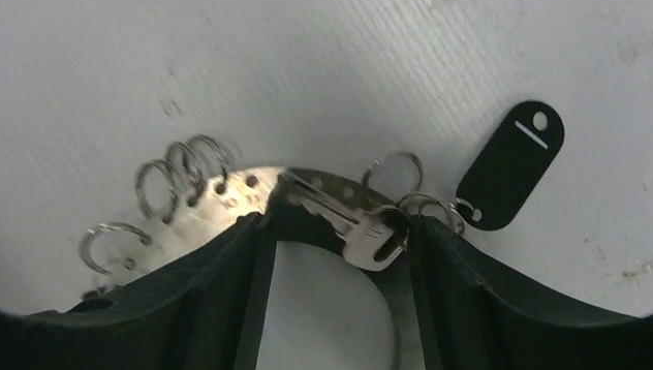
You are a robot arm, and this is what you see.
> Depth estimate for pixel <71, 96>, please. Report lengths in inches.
6.5 in
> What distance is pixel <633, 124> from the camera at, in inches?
5.5 in
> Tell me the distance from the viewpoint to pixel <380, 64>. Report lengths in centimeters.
14.7 cm
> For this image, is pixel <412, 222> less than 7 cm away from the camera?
No
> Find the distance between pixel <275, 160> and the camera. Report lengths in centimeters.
15.9 cm
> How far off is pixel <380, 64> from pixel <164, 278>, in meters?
0.096 m
